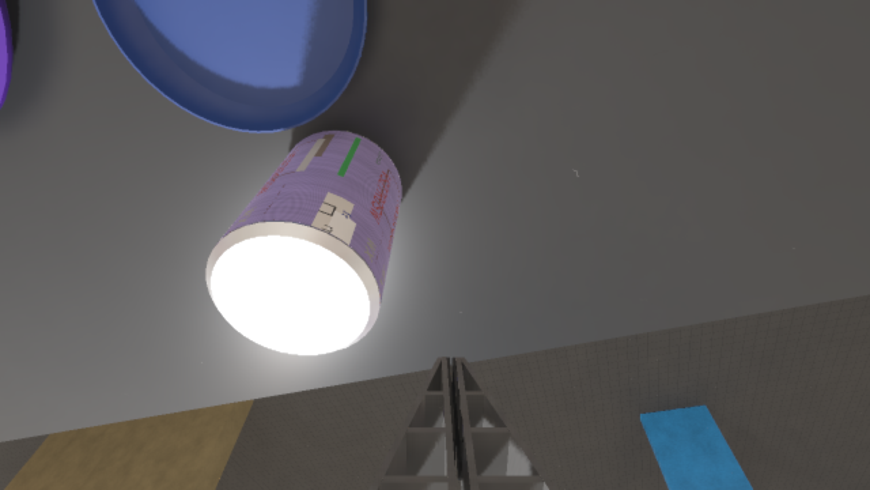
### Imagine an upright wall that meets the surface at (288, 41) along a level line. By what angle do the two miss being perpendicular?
About 0°

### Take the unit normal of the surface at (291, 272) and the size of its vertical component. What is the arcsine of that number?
About 90°

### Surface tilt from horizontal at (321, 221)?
About 90°

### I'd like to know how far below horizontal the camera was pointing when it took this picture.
About 56°

